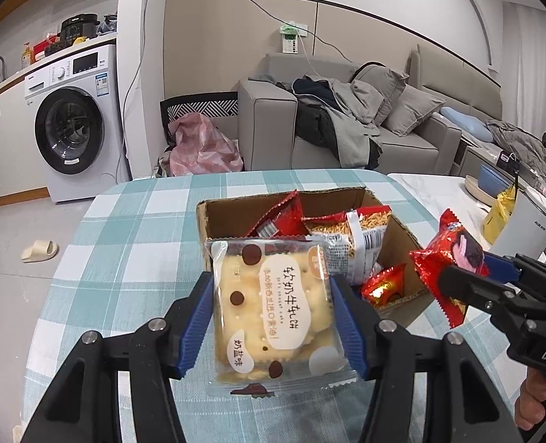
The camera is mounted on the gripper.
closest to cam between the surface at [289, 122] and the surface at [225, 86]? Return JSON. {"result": "surface at [289, 122]"}
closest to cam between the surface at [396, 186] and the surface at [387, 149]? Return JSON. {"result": "surface at [396, 186]"}
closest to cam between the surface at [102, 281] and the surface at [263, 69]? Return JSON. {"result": "surface at [102, 281]"}
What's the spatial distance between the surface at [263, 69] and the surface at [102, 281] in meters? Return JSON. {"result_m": 2.0}
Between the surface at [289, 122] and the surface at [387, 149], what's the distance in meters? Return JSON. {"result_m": 0.7}
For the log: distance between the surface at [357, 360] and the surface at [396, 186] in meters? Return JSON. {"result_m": 0.7}
